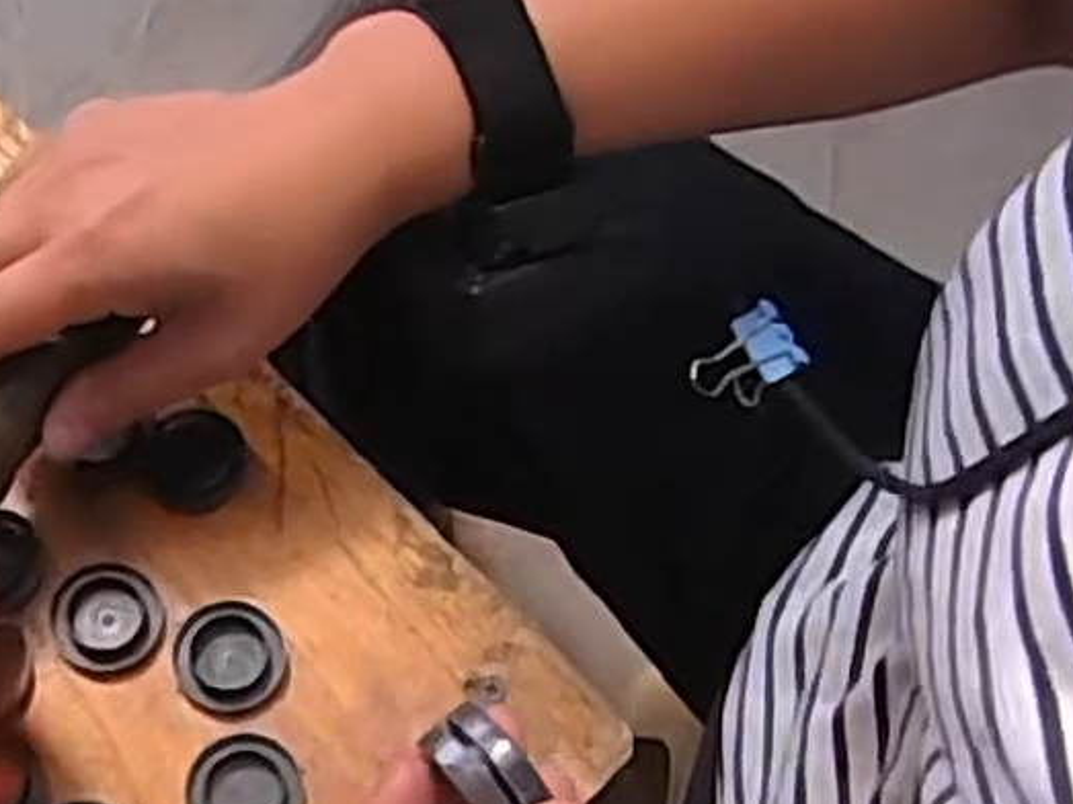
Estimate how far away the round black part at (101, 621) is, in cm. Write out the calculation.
Edge pixels: (108, 563), (108, 678)
Physical size ≈ 3.4 cm
Size in the image = 678 − 563 = 115 px
Focal length ≈ 1380 px
Depth = focal length × physical size / size in the image = 1380 × 3.4 / 115 = 40.8 cm
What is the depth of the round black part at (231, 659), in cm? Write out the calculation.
Edge pixels: (231, 601), (231, 717)
Physical size ≈ 3.4 cm
Size in the image = 717 − 601 = 116 px
Depth = focal length × physical size / size in the image = 1380 × 3.4 / 116 = 40.4 cm
